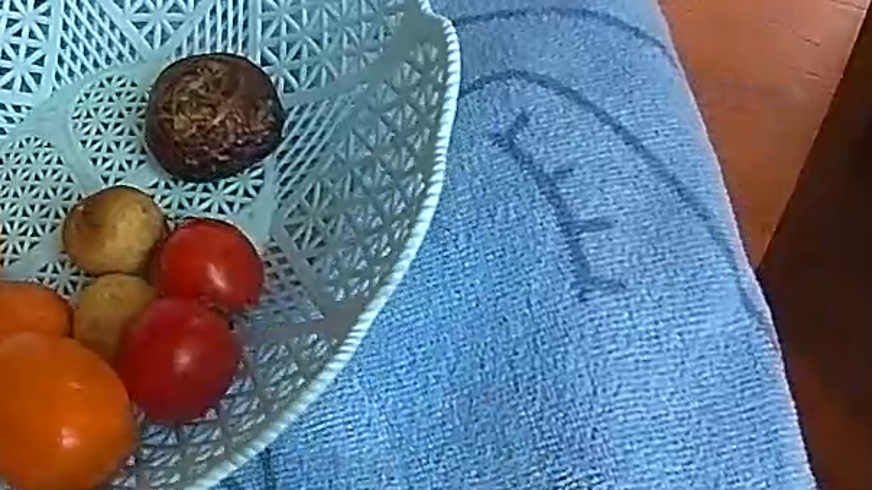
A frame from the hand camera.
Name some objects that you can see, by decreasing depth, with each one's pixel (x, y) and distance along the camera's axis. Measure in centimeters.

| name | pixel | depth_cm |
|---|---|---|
| small brown fruit | [208, 117] | 22.9 |
| small brown fruit | [117, 229] | 22.1 |
| red tomato | [213, 262] | 21.5 |
| small brown fruit | [104, 308] | 21.2 |
| red tomato | [178, 357] | 19.5 |

